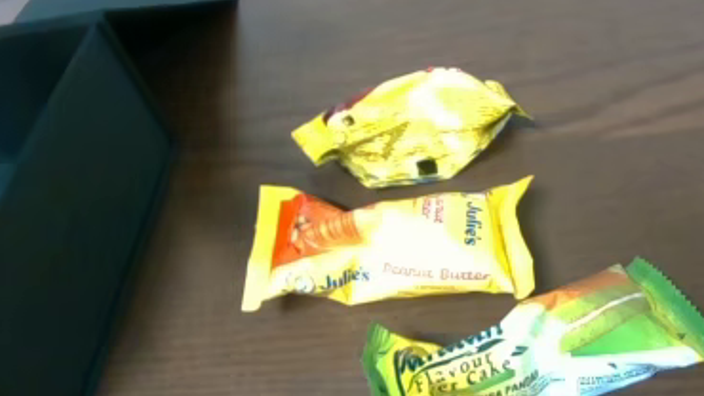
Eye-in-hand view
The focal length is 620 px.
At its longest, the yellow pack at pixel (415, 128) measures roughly 8.3 centimetres.
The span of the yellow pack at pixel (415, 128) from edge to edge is 5.1 centimetres.
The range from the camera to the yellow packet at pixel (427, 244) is 25.2 centimetres.
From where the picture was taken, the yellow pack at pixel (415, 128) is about 29.4 centimetres away.
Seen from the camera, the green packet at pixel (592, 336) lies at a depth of 20.9 centimetres.
